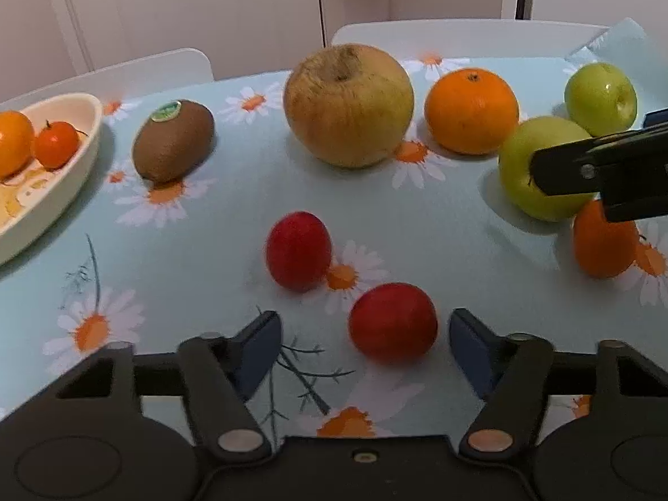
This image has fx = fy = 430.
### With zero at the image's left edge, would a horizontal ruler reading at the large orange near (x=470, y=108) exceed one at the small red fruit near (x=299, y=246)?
yes

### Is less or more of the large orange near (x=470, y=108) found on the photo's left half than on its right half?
less

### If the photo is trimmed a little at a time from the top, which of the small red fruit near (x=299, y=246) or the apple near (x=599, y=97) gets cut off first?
the apple

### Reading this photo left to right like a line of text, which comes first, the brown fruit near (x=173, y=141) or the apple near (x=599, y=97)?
the brown fruit

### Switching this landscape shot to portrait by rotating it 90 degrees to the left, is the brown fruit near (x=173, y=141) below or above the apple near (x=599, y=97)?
below

